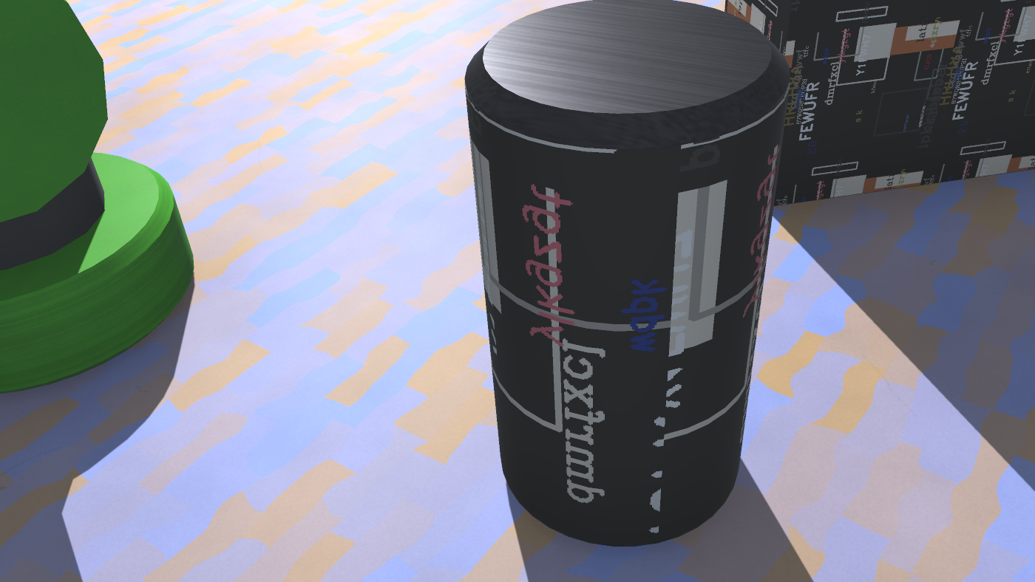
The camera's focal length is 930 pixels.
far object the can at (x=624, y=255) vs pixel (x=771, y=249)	pixel (x=771, y=249)
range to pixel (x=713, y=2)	54cm
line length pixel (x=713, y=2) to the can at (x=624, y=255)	40cm
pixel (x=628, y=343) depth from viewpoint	19cm
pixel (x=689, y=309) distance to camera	19cm
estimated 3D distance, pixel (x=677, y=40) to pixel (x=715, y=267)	5cm
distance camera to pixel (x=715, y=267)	19cm
